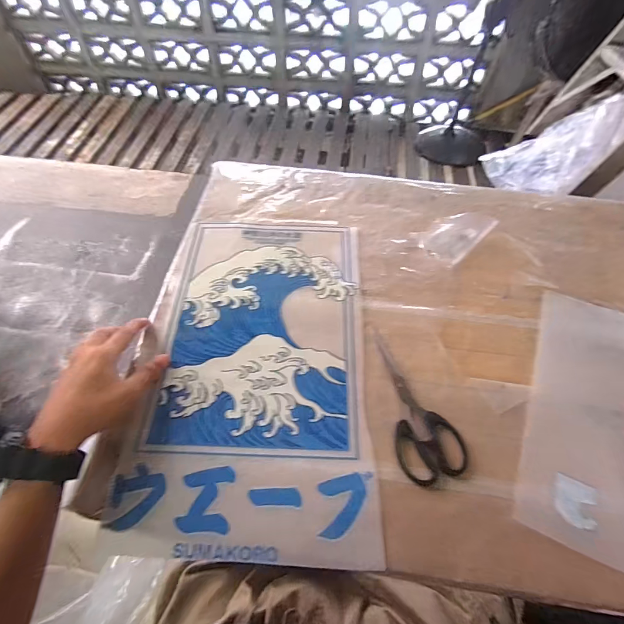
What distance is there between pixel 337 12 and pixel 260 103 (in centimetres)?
68.0

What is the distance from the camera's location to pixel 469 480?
32.1cm

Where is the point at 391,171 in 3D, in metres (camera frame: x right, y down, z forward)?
(0.439, -0.773, 1.909)

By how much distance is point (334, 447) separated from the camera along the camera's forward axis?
33.8cm

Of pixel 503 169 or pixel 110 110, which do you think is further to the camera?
pixel 110 110

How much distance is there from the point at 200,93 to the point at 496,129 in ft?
6.25

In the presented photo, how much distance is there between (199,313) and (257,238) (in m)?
0.14

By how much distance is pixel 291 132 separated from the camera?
2.20 meters

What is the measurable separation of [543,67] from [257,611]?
8.000 feet

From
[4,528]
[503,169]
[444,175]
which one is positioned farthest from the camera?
[444,175]

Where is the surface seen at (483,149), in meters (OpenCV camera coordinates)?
(1.033, -0.973, 2.087)

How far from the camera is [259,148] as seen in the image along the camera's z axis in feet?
6.79

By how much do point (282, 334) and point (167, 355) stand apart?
14.0cm

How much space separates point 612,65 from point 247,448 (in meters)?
1.51

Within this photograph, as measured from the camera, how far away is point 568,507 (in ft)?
1.02

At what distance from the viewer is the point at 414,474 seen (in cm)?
32.0

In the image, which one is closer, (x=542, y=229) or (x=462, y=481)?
(x=462, y=481)

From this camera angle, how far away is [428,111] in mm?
2194

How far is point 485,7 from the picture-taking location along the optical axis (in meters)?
1.68

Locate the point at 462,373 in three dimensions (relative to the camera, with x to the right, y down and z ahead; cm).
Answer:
(17.5, 7.3, 38.7)

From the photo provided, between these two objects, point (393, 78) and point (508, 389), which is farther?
point (393, 78)

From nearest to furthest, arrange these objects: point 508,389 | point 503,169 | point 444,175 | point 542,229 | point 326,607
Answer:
point 508,389 < point 326,607 < point 542,229 < point 503,169 < point 444,175

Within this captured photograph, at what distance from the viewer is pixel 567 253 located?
493mm
